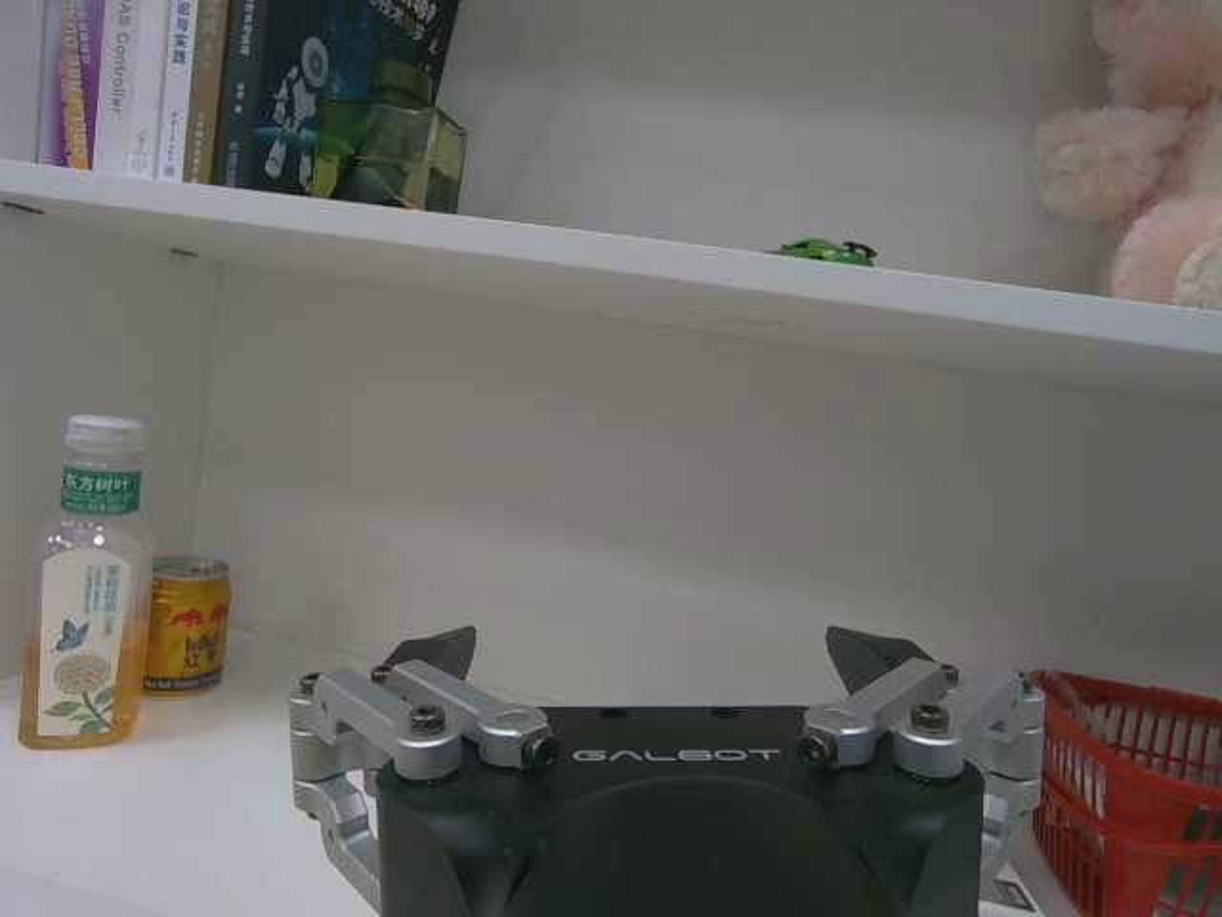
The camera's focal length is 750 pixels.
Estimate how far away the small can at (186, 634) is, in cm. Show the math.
Real span ≈ 9.8 cm
Opposite edges: (182, 689), (194, 556)
Apparent span = √((194 - 182)² + (689 - 556)²) = 134 px
Distance from the camera = focal length · real span / apparent span = 750 · 9.8 / 134 = 54.9 cm
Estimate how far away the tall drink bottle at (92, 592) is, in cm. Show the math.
Real span ≈ 20.4 cm
Opposite edges: (75, 747), (112, 416)
Apparent span = √((112 - 75)² + (747 - 416)²) = 333 px
Distance from the camera = focal length · real span / apparent span = 750 · 20.4 / 333 = 45.9 cm
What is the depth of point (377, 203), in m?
0.503
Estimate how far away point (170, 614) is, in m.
0.529
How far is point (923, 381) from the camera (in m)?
0.565
